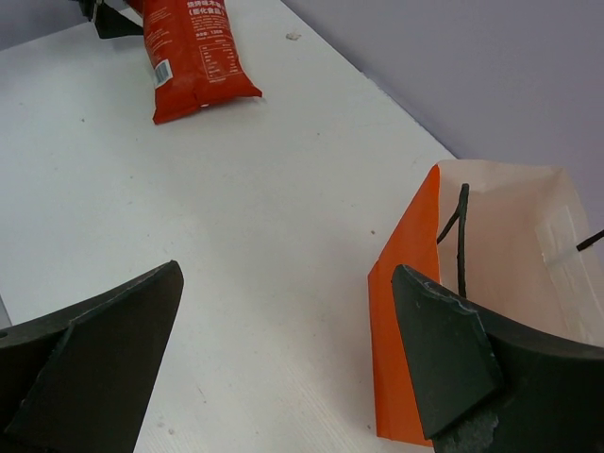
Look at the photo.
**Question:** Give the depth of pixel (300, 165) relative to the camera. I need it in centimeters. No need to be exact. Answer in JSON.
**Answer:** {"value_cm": 62}

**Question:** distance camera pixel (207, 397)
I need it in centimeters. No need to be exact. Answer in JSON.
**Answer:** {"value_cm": 45}

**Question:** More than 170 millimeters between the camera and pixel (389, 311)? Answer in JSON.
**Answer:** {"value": true}

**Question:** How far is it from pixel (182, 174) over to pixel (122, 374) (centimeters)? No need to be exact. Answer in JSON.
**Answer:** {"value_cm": 54}

